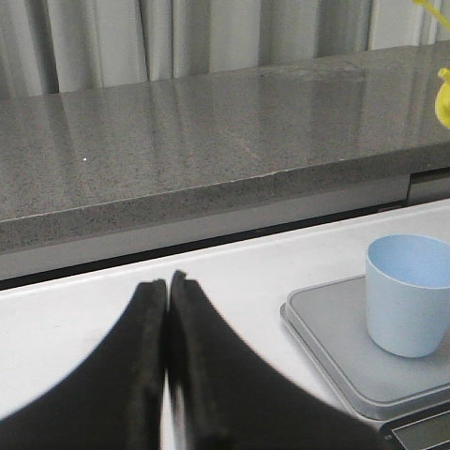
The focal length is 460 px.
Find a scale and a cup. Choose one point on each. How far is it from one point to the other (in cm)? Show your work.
Scale: at (412, 396), depth ≈ 35.8 cm
Cup: at (414, 271), depth ≈ 39.9 cm
Difference in the image plane ≈ 9.3 cm
Depth difference = 39.9 - 35.8 = 4.1 cm
Distance = √(difference in the image plane² + depth difference²) = √(9.3² + 4.1²) = 10.2 cm
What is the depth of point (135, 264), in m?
0.600
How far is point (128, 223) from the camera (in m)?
0.575
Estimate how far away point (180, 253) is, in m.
0.628
